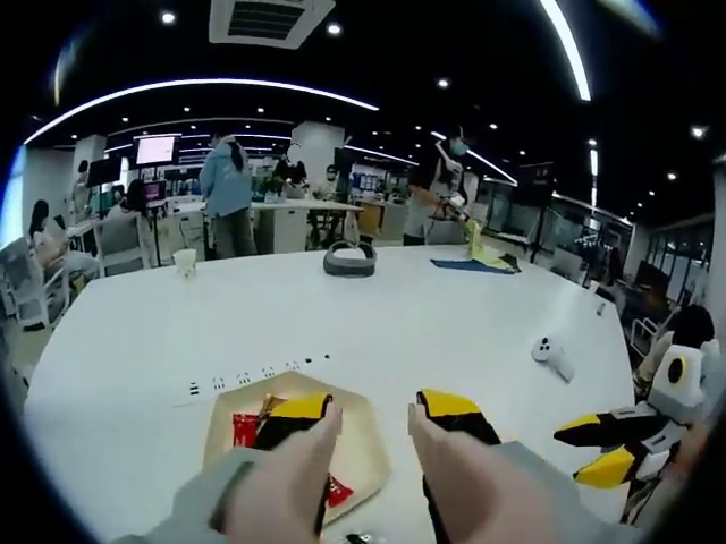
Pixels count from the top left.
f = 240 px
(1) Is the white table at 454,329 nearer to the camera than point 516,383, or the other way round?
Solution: The closer one is point 516,383.
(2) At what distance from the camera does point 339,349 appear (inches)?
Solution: It's 16.4 in away.
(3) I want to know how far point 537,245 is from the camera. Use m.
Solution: 1.571 m.
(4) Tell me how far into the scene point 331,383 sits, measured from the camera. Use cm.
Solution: 33.5 cm.
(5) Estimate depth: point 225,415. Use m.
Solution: Its depth is about 0.218 m.
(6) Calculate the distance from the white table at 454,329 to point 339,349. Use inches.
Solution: They're about 10.9 in apart.
